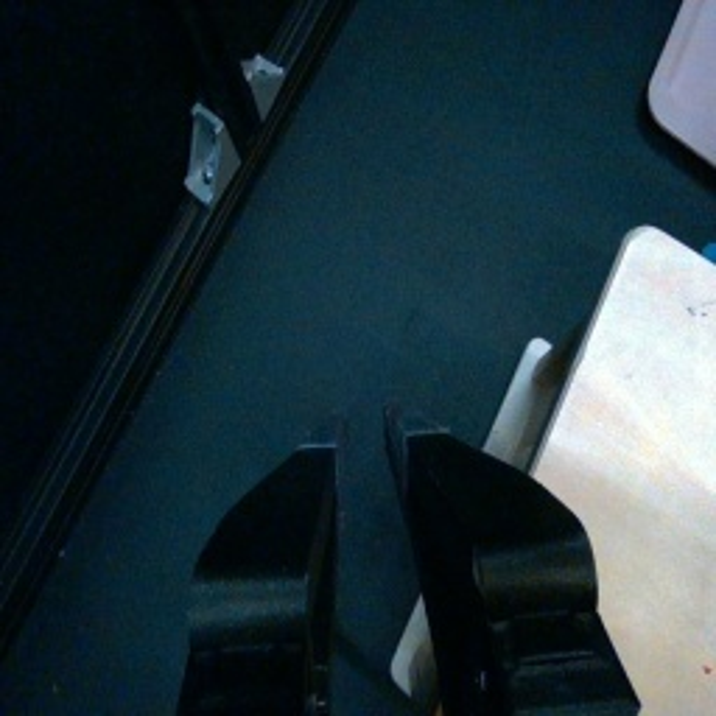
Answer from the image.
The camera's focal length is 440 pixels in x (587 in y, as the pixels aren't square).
1. Answer this for the image: the point at (406, 311) closer to the camera than the point at (297, 549)?
A: No
B: Yes
A
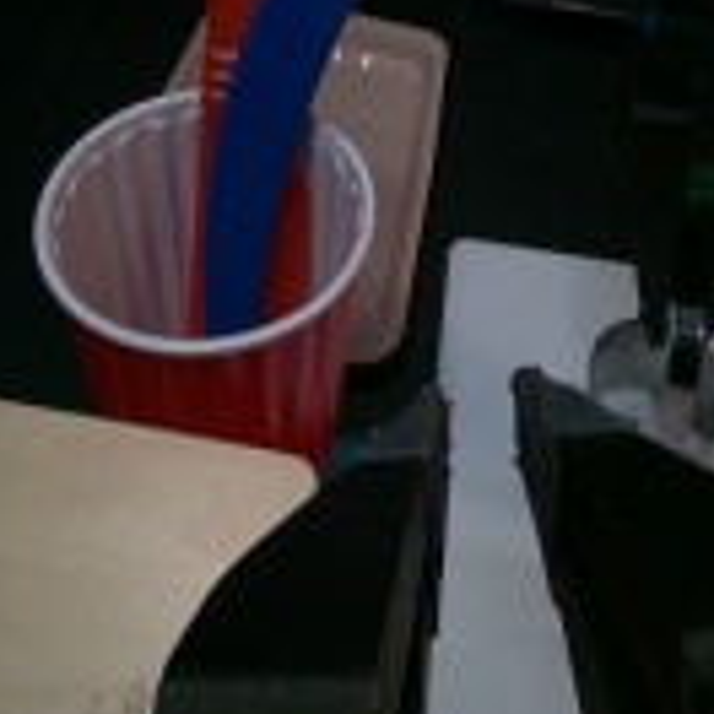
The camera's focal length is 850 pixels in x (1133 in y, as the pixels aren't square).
2. Answer this for the image: the point at (386, 89) closer to the camera than the point at (668, 278)?
A: No
B: Yes
A
